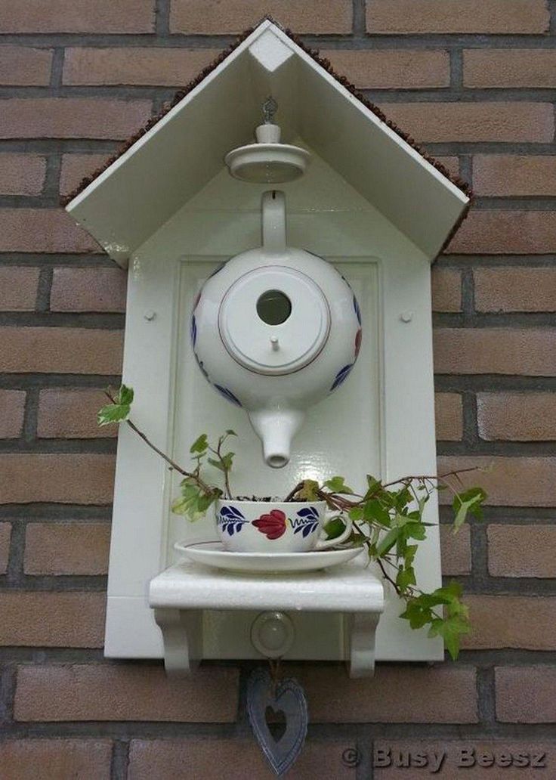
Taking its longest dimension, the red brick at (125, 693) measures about 20.9 cm.
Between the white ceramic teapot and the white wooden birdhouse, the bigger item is the white wooden birdhouse.
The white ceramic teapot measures 14.7 cm across.
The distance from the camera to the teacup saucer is 95.2 cm.
